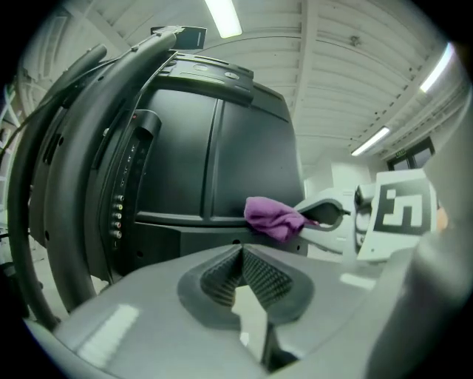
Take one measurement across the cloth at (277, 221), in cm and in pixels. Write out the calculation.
Real size ≈ 5.7 cm
Opposite edges: (270, 236), (286, 204)
Size in the image = sqrt((286 - 270)^2 + (236 - 204)^2) = 36 px
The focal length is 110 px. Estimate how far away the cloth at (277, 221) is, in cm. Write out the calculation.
Distance = focal length * real size / size in the image = 110 * 5.7 / 36 = 17.4 cm
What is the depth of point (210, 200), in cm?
19.3
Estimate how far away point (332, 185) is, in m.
2.45
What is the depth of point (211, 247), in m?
0.15
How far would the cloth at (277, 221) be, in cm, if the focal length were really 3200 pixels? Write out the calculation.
Distance = focal length * real size / size in the image = 3200 * 5.7 / 36 = 506.7 cm
